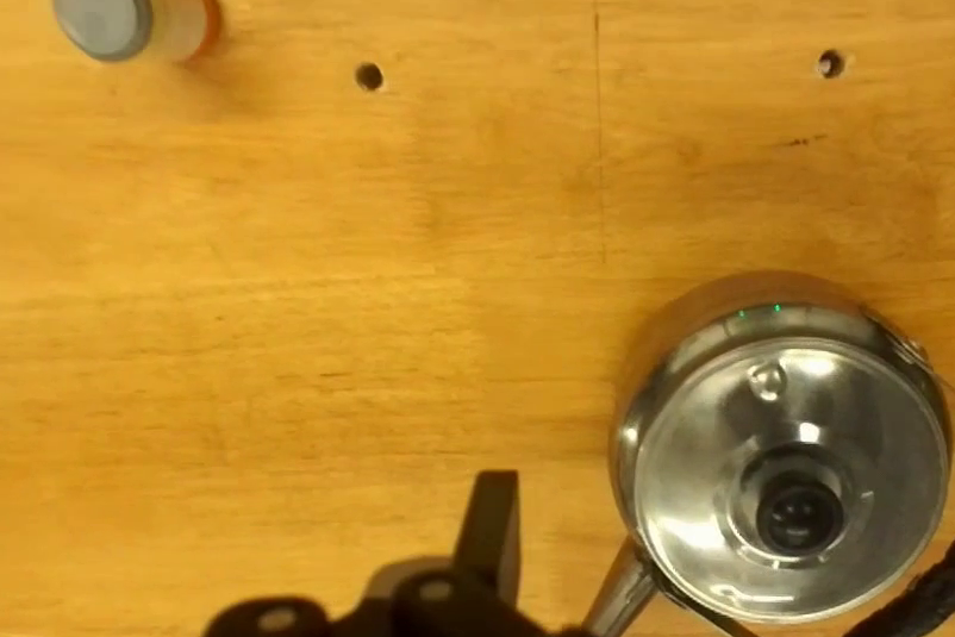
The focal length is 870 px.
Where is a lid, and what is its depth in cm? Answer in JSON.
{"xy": [787, 469], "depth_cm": 25.4}
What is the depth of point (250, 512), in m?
0.36
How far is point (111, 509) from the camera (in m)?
0.36
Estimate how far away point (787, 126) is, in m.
0.30
